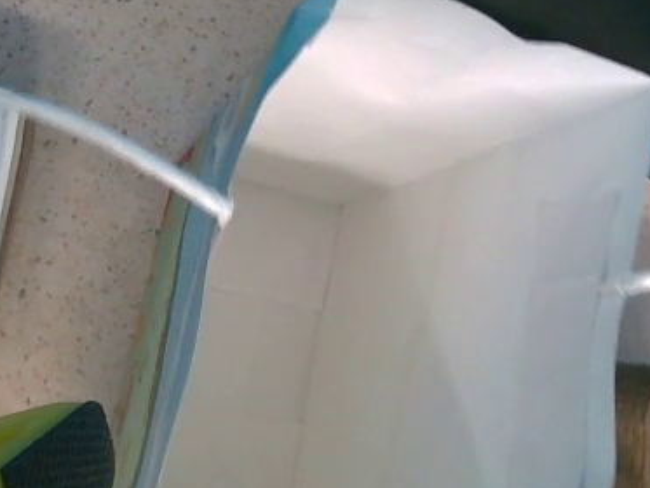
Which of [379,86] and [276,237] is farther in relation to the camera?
[276,237]

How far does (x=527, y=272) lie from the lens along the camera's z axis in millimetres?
237

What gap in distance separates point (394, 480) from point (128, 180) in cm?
22.8

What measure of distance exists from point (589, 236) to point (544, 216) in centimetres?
2.7

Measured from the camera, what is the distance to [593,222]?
0.21 metres

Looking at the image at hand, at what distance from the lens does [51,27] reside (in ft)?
1.31

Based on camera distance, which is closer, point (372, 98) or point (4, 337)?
point (372, 98)

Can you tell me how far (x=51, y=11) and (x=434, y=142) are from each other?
255 mm

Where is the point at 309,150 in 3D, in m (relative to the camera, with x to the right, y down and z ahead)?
(-0.008, -0.048, 0.351)

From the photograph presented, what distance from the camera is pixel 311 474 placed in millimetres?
405

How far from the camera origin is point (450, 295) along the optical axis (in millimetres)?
289

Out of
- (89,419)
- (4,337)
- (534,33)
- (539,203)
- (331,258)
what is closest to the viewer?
(89,419)

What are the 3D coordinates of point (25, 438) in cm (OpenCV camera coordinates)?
(-3.4, 2.2, 8.1)

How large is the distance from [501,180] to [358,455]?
0.16 metres

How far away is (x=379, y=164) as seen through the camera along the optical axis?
342mm

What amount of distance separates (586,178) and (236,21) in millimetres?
293

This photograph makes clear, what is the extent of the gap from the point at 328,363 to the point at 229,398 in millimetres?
62

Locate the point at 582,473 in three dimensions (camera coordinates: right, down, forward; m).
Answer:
(0.073, 0.065, 0.191)

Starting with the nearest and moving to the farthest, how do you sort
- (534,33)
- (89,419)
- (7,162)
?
(89,419)
(7,162)
(534,33)

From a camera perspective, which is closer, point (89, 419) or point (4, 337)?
point (89, 419)

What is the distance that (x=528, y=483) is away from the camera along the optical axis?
0.22 meters

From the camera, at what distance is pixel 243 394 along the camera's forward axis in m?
0.42

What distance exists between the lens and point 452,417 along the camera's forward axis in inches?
10.63
